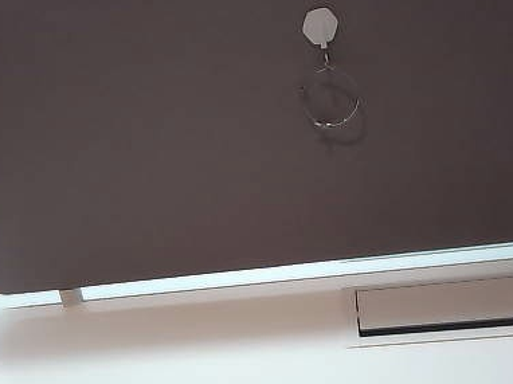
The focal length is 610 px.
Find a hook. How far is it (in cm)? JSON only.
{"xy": [321, 27], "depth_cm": 55.2}
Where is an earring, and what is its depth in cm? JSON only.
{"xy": [332, 97], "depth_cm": 57.3}
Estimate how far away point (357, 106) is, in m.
0.573
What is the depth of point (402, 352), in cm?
48.8
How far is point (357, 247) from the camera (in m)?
0.623
